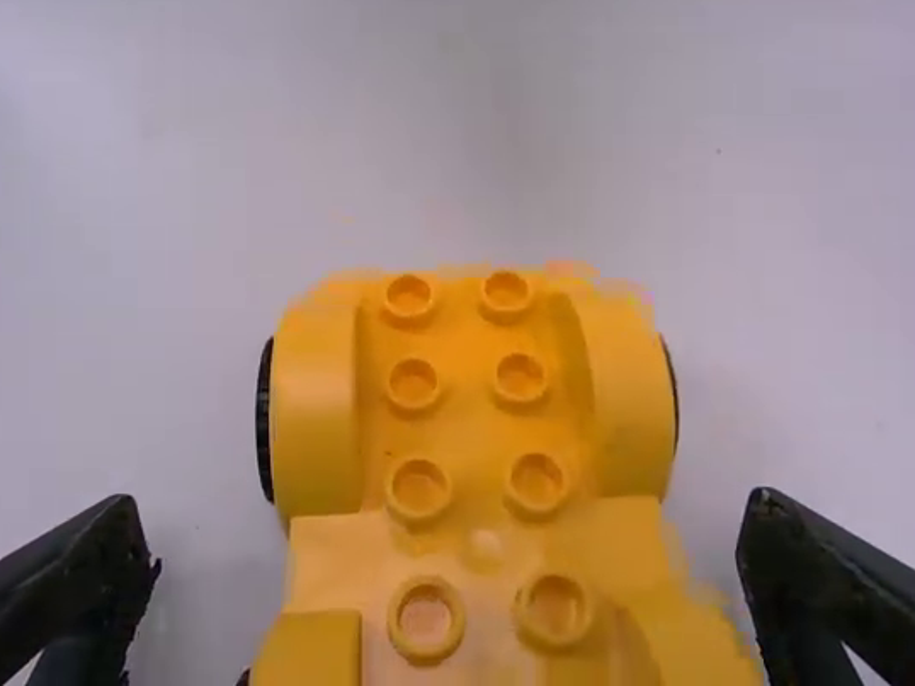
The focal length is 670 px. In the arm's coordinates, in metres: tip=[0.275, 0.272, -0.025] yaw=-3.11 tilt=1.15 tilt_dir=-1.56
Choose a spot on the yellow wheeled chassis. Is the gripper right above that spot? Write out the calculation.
Yellow wheeled chassis: pixel (468, 414)
Spot straight below the gripper: (444, 530)
Offset right in the picture ≈ 0.003 m
Offset up in the picture ≈ 0.015 m
Picture right, in the arm's axes = (cos(yaw), sin(yaw)) = (cos(-3.11), sin(-3.11)) = (-1.000, -0.032)
Picture up, in the arm's axes = (-sin(yaw), cos(yaw)) = (0.032, -1.000)
Move = offset right × picture right + offset up × picture up = 0.003 × (-1.000, -0.032) + 0.015 × (0.032, -1.000) = (-0.003, -0.015) m
Goal = tip + move = (0.275, 0.272) + (-0.003, -0.015) = (0.272, 0.257) m
Length of the move = √((-0.003)² + (-0.015)²) = 0.015 m
Lined up (within 0.02 m)? 0.015 < 0.02, so yes
